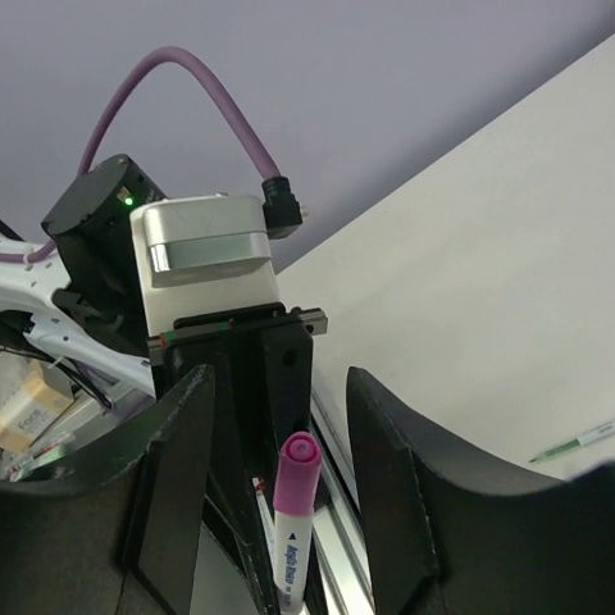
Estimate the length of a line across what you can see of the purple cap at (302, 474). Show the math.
Actual size ≈ 1.2 cm
Endpoints: (278, 471), (317, 476)
Apparent size = sqrt((317 - 278)^2 + (476 - 471)^2) = 39 px
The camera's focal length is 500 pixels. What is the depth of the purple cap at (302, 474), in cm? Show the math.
Distance from the camera = focal length * actual size / apparent size = 500 * 1.2 / 39 = 15.4 cm
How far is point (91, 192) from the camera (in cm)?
24.9
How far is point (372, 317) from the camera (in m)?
0.66
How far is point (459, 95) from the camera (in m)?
0.76
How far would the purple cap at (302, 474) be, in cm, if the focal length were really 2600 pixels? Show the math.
Distance from the camera = focal length * actual size / apparent size = 2600 * 1.2 / 39 = 80.0 cm
